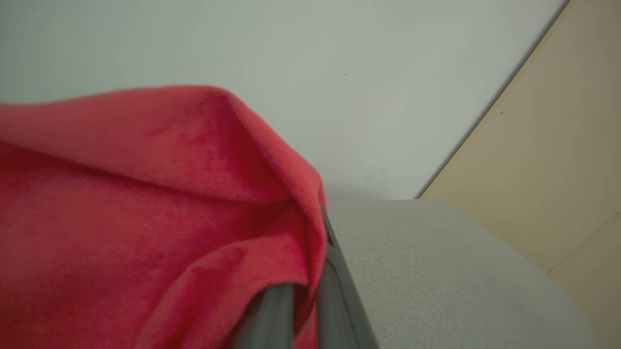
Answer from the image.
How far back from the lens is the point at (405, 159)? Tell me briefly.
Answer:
Along the camera's viewing axis, the point at (405, 159) is 0.802 m out.
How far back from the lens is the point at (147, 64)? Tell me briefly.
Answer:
Along the camera's viewing axis, the point at (147, 64) is 0.340 m out.
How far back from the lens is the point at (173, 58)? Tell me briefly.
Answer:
Along the camera's viewing axis, the point at (173, 58) is 0.351 m out.
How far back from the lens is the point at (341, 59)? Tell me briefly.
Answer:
Along the camera's viewing axis, the point at (341, 59) is 0.489 m out.
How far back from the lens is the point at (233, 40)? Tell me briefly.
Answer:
Along the camera's viewing axis, the point at (233, 40) is 0.375 m out.
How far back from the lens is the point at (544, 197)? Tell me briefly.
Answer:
Along the camera's viewing axis, the point at (544, 197) is 0.635 m out.
